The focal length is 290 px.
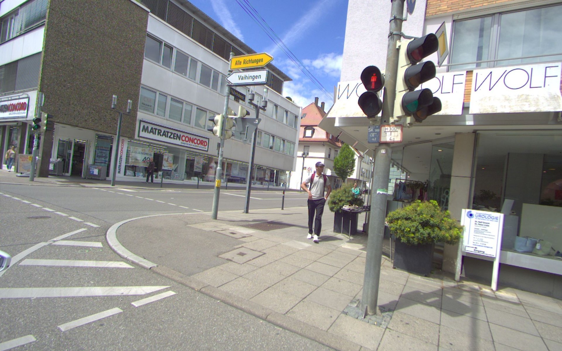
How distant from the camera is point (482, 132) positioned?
5144mm

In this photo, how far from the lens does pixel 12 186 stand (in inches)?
447

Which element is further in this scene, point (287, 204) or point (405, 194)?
point (287, 204)

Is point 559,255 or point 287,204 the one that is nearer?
point 559,255

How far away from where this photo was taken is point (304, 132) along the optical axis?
156 ft

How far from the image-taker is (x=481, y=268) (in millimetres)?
5127

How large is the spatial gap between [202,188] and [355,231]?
15.6 meters

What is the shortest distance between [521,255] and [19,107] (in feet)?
73.9

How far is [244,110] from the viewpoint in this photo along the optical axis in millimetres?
8133

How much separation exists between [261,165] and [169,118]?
1258 cm

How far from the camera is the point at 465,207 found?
5330mm

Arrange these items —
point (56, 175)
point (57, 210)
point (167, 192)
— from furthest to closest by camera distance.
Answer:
point (56, 175)
point (167, 192)
point (57, 210)

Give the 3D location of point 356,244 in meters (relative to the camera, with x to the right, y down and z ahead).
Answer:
(1.79, 1.41, 6.93)

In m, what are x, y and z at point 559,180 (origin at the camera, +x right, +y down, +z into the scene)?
(11.21, -0.09, 11.69)

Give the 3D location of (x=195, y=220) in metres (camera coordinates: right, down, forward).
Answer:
(-2.30, 0.95, 7.62)

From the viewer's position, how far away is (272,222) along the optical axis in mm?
9090

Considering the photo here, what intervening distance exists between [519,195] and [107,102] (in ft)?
63.7

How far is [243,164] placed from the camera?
30947 mm

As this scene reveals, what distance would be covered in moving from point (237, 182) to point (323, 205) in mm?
24133

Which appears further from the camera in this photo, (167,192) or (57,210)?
(167,192)

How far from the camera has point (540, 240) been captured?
16.5 ft

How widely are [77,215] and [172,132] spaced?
15149 mm

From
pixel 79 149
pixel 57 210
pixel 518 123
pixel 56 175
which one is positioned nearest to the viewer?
pixel 518 123
